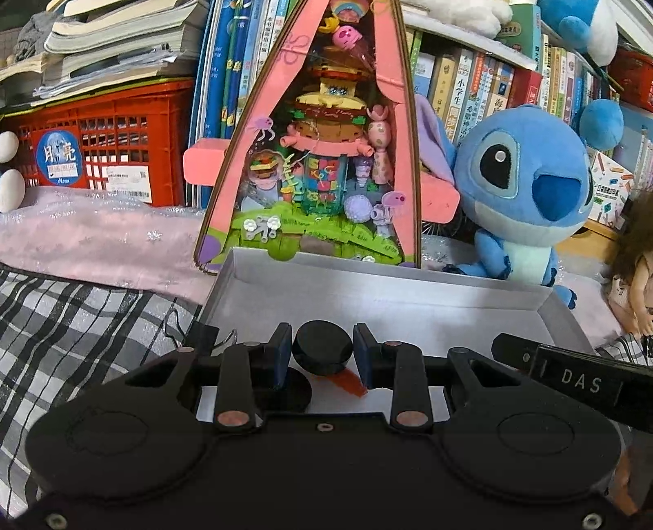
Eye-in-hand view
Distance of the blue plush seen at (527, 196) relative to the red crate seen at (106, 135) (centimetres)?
Best guess: 39.3 centimetres.

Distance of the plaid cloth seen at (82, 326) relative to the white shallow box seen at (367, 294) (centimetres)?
Best guess: 21.0 centimetres.

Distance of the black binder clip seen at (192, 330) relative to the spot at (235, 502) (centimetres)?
Best guess: 12.0 centimetres.

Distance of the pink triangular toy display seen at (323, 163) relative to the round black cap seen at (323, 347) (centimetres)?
Best guess: 12.1 centimetres.

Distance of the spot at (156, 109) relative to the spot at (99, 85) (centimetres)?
Best guess: 6.8 centimetres.

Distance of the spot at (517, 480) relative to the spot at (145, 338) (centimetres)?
Best guess: 18.8 centimetres.

